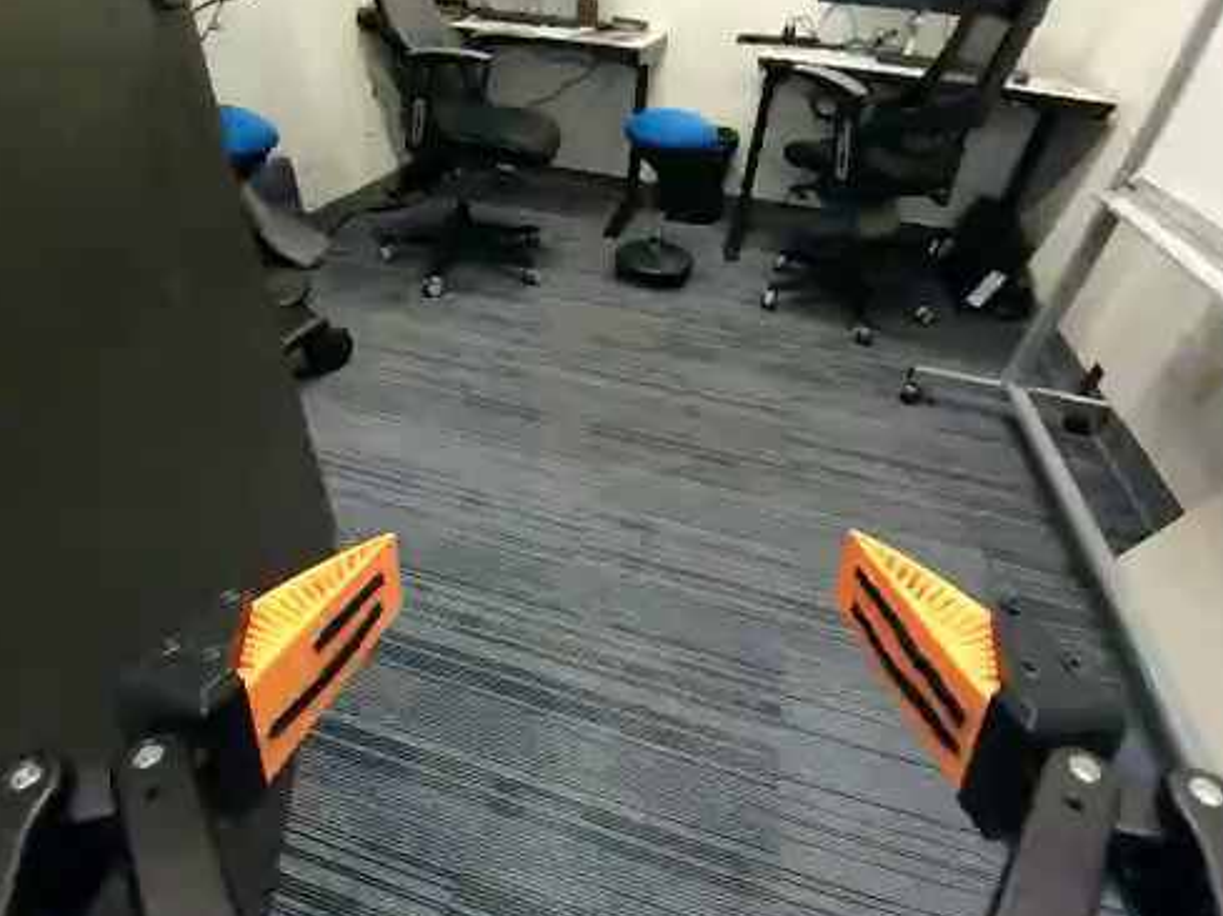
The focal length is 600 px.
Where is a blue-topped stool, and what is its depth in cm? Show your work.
Position in the image: (689, 151)
Endpoints: (647, 282), (688, 110)
Size in pixels = √((688 - 647)² + (282 - 110)²) = 177 px
True size ≈ 60.5 cm
Depth = focal length × true size / size in pixels = 600 × 60.5 / 177 = 205.1 cm
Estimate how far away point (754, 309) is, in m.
2.26
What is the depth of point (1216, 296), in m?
1.00
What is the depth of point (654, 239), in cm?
241.0
